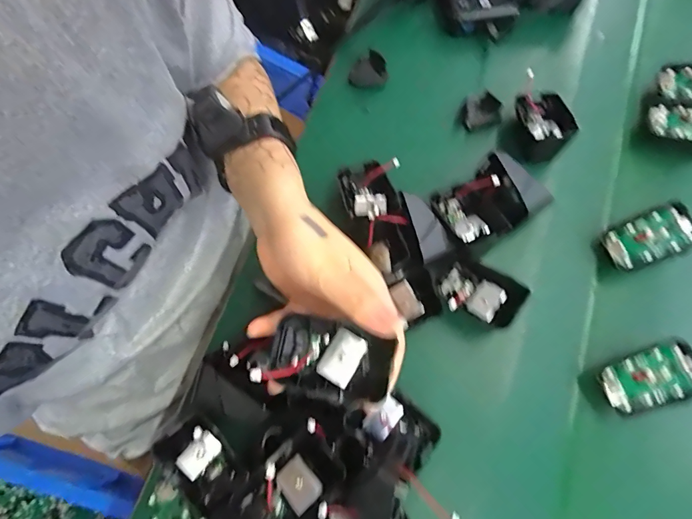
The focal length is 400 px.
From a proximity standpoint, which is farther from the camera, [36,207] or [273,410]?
[273,410]

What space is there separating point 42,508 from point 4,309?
563 millimetres

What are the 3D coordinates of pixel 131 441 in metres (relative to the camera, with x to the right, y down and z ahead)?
(-0.229, 0.195, 0.436)

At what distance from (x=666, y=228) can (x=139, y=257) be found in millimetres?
425

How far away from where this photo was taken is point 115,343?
345 millimetres

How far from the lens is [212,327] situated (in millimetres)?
414

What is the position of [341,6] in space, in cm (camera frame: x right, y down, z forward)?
(-0.7, -45.0, 71.9)

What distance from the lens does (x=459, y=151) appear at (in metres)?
0.394

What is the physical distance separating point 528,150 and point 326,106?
0.205 m

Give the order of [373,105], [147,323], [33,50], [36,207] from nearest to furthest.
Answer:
[33,50] → [36,207] → [147,323] → [373,105]

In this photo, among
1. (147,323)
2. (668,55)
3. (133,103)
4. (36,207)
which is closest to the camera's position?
(36,207)

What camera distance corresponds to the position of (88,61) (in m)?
0.202

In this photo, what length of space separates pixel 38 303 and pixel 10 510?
58.3 cm

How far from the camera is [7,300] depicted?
0.219 meters

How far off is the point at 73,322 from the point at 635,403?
0.410 metres

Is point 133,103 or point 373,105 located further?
point 373,105

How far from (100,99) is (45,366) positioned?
17.3 centimetres

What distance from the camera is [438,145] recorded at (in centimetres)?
39.3

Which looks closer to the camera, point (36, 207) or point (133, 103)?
point (36, 207)

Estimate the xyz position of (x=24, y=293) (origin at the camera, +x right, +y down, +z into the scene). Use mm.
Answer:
(-176, 18, 226)

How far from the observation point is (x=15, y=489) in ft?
1.989

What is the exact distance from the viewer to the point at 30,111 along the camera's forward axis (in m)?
0.182

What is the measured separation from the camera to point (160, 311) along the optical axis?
0.368 meters
